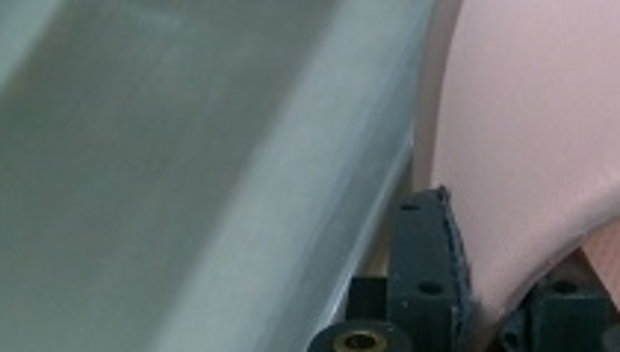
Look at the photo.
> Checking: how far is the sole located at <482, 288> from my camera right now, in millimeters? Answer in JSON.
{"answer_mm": 84}
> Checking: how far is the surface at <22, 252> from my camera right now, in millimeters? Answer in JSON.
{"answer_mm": 287}
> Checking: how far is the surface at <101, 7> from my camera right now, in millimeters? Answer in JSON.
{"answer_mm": 338}
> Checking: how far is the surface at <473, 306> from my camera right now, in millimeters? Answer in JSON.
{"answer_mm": 84}
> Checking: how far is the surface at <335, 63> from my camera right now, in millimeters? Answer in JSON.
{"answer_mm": 283}
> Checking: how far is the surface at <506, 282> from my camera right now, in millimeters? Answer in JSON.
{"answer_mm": 82}
